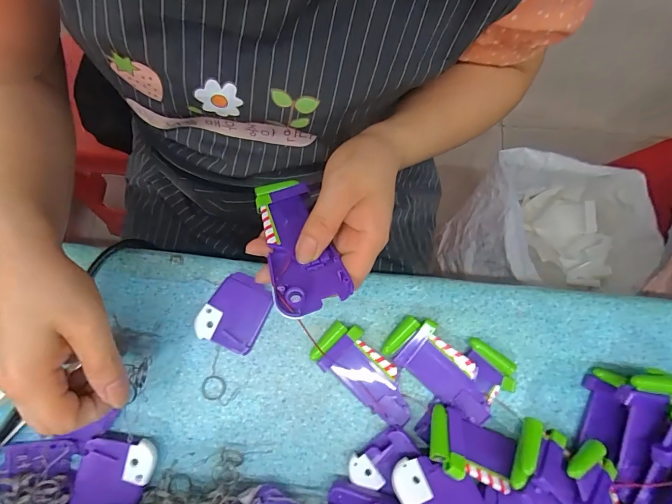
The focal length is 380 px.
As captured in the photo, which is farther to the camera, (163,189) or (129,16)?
(163,189)

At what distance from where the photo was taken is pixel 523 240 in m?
0.70

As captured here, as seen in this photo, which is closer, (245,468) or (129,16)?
(129,16)

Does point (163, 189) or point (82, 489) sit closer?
point (82, 489)

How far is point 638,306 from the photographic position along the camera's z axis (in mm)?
340

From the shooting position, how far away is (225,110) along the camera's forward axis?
0.28 meters

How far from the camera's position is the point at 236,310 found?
12.17 inches

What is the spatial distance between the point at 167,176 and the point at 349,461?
1.187ft

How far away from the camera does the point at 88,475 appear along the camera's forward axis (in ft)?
0.85

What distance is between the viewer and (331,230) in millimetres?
259

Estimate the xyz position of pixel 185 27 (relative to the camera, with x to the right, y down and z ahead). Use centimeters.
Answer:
(-9.5, -14.1, 22.8)

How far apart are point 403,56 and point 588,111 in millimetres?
1787

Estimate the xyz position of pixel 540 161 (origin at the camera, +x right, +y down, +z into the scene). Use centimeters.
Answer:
(37.7, -16.9, 74.6)

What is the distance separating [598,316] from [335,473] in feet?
0.82

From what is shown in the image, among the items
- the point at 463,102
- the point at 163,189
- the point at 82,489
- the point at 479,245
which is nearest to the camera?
the point at 82,489

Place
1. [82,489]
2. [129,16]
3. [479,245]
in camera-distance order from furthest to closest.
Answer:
[479,245] > [82,489] > [129,16]

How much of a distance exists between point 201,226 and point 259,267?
0.521ft

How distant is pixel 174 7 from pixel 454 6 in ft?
0.58

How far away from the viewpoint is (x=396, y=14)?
245mm

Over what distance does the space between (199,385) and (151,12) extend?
0.874 ft

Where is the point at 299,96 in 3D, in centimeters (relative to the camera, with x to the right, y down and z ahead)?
(-2.8, -11.5, 27.6)

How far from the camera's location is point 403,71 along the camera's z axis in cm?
27.7

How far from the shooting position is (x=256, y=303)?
31.4 cm
